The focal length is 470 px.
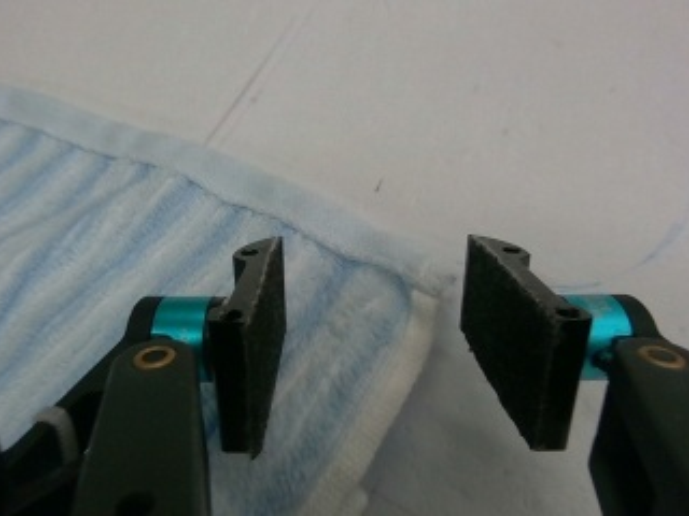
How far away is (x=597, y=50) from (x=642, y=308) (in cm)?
10.5

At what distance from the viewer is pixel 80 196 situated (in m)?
0.150

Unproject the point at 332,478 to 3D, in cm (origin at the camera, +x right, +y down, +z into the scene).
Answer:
(-0.3, 5.0, 10.5)

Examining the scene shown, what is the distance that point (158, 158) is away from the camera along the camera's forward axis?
0.152 metres

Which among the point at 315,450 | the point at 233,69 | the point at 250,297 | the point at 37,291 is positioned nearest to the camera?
the point at 250,297

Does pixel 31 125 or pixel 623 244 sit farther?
pixel 31 125

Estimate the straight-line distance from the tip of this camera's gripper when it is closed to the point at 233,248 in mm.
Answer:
36

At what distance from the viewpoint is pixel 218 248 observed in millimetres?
122

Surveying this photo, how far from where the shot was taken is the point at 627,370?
0.063 metres

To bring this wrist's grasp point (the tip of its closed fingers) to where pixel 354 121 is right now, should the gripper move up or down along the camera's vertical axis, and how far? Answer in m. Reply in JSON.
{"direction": "up", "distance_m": 0.049}

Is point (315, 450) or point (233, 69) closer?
point (315, 450)

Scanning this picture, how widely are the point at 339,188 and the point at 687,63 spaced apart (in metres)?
0.108

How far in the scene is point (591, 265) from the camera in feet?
0.389

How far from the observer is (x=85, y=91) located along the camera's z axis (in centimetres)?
17.2

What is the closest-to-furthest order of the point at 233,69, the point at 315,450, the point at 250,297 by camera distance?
the point at 250,297, the point at 315,450, the point at 233,69

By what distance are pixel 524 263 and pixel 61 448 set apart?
0.078 m

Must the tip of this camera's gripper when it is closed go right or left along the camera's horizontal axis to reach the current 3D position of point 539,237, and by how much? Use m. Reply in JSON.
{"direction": "right", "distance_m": 0.046}

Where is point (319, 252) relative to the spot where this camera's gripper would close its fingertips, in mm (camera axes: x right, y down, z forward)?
(-11, -8, 3)

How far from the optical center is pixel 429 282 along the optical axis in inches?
4.35

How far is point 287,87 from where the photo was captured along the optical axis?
15.8 centimetres

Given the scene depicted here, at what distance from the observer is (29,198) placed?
153mm

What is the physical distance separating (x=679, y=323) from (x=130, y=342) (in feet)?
0.385

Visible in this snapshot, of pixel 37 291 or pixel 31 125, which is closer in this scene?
pixel 37 291

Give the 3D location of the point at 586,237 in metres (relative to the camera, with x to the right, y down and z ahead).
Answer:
(0.062, -0.005, 0.122)

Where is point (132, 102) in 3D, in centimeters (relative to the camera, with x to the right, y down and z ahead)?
(-7.7, -5.6, 16.5)

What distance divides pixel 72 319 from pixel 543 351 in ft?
0.366

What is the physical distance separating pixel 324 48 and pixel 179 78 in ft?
0.175
